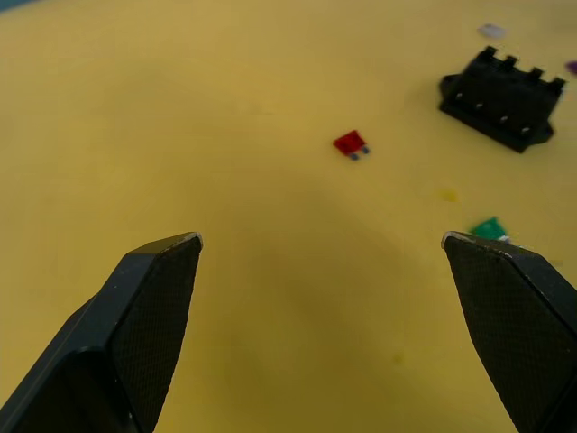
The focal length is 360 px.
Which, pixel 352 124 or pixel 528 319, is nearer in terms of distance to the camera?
pixel 528 319

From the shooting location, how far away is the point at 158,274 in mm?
72

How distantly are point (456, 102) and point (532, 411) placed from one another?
0.225 m

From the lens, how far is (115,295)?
0.209 feet

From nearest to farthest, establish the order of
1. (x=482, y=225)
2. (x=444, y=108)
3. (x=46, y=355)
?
(x=46, y=355) → (x=482, y=225) → (x=444, y=108)

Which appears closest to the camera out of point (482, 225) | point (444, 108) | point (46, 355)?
point (46, 355)

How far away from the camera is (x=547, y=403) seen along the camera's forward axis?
62 millimetres

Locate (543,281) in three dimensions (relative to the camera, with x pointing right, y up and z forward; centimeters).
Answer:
(5.0, -1.3, 6.7)

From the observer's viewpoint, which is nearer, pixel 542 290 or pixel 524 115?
pixel 542 290

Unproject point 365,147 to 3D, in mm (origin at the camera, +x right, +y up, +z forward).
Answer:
(52, 43, 233)

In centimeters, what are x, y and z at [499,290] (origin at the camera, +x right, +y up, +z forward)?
(4.7, -1.7, 7.6)

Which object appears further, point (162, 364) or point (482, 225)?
point (482, 225)

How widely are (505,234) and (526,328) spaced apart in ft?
0.515

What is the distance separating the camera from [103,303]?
0.204 feet

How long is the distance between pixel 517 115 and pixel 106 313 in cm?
26.7

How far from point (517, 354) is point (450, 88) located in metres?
0.220

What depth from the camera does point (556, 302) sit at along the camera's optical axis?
0.062 m

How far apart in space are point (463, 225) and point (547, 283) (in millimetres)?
145

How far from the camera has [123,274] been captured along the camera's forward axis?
0.226 feet

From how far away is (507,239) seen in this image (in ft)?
0.653

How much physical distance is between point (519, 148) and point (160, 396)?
26.3 cm

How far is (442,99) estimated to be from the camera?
0.255 m

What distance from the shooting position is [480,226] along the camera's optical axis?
8.00 inches
